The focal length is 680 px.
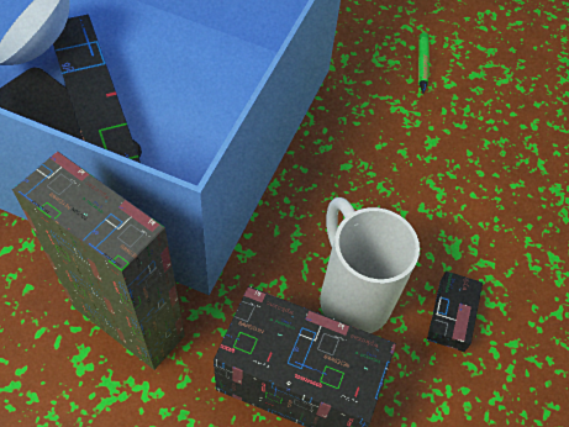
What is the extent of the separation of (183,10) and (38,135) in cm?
33.4

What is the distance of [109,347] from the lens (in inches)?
23.06

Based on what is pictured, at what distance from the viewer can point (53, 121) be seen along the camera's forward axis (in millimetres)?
690

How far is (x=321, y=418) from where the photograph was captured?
0.524 meters

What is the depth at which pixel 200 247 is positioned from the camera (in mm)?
541

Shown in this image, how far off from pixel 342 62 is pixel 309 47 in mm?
155

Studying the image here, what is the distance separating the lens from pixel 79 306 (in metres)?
0.582

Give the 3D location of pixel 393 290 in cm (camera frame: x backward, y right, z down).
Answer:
(-53.0, 8.5, 6.0)

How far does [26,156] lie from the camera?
0.534 meters

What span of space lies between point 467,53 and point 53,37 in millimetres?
450

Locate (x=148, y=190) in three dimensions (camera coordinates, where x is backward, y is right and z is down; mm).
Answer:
(-498, -98, -16)

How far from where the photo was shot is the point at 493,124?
739 mm

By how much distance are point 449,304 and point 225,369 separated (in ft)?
0.701

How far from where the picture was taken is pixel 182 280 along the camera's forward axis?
2.011 ft

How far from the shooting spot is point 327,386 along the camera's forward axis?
498 mm

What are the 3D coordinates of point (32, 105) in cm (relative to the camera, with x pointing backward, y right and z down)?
(-69.9, -25.2, -10.8)
